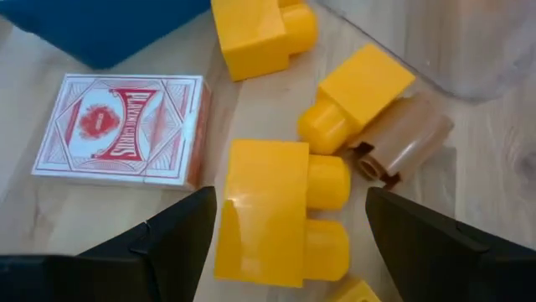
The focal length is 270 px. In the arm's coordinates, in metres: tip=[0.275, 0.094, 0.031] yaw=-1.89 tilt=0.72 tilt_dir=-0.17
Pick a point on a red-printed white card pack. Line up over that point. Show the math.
Red-printed white card pack: at (126, 132)
Spot straight below the gripper: (295, 204)
Offset right in the image ≈ -0.093 m
Offset up in the image ≈ 0.044 m
Image right, in the arm's axes = (cos(yaw), sin(yaw)) = (cos(-1.89), sin(-1.89)) = (-0.314, -0.949)
Image up, in the arm's axes = (-sin(yaw), cos(yaw)) = (0.949, -0.314)
Move = offset right * image right + offset up * image up = -0.093 * (-0.314, -0.949) + 0.044 * (0.949, -0.314) = (0.071, 0.074) m
New position = tip + move = (0.275, 0.094) + (0.071, 0.074) = (0.346, 0.168) m
Length of the move = sqrt(0.071^2 + 0.074^2) = 0.103 m
Lined up before moving (within 0.02 m)? 0.103 >= 0.02, so no
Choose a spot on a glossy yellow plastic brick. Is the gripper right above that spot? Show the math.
Glossy yellow plastic brick: at (363, 85)
Spot straight below the gripper: (295, 204)
Offset right in the image ≈ 0.036 m
Offset up in the image ≈ 0.058 m
Image right, in the arm's axes = (cos(yaw), sin(yaw)) = (cos(-1.89), sin(-1.89)) = (-0.314, -0.949)
Image up, in the arm's axes = (-sin(yaw), cos(yaw)) = (0.949, -0.314)
Move = offset right * image right + offset up * image up = 0.036 * (-0.314, -0.949) + 0.058 * (0.949, -0.314) = (0.044, -0.052) m
New position = tip + move = (0.275, 0.094) + (0.044, -0.052) = (0.319, 0.042) m
Length of the move = sqrt(0.044^2 + (-0.052)^2) = 0.068 m
Lined up (within 0.02 m)? 0.068 >= 0.02, so no
